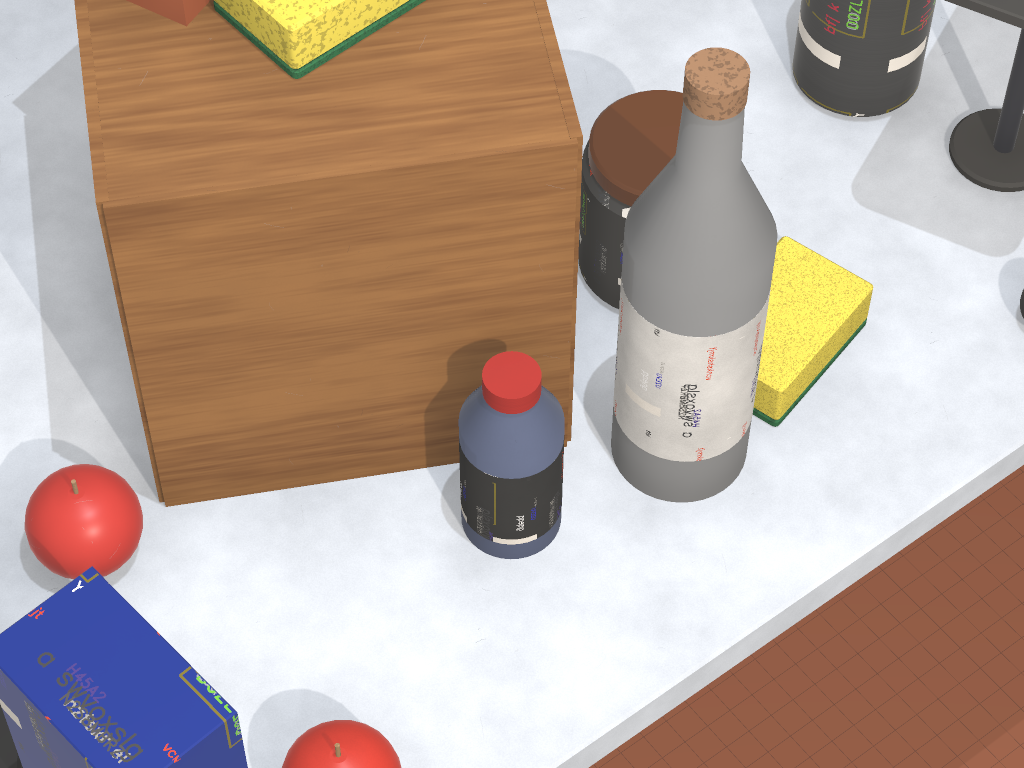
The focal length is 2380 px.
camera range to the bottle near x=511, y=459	1.21 m
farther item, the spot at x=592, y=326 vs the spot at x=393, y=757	The spot at x=592, y=326
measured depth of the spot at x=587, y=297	1.40 m
